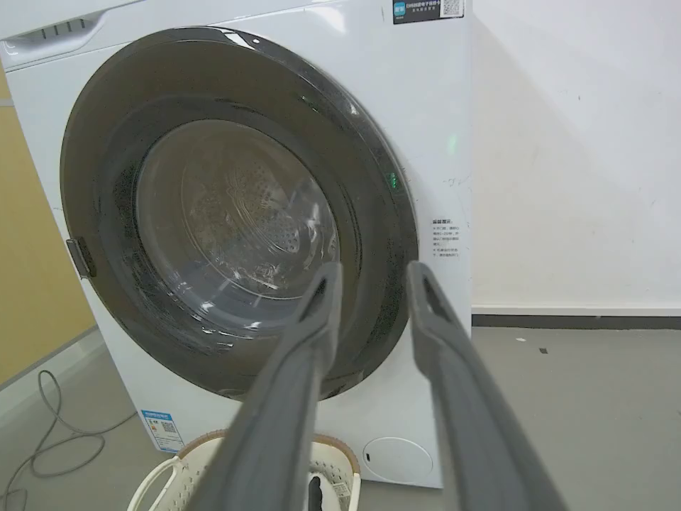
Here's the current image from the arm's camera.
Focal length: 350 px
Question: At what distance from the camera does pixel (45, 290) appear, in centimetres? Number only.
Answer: 105.1

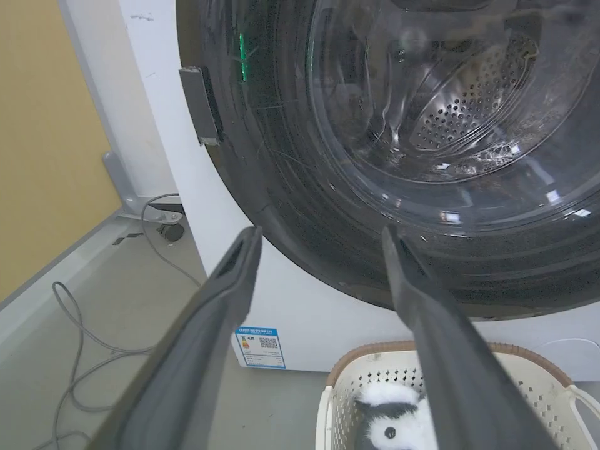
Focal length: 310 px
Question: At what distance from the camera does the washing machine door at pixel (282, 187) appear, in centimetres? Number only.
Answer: 30.1

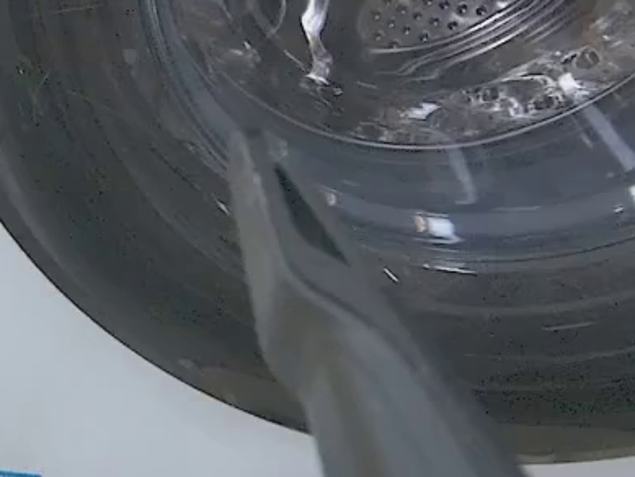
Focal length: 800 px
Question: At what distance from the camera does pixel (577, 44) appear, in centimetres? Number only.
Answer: 42.4

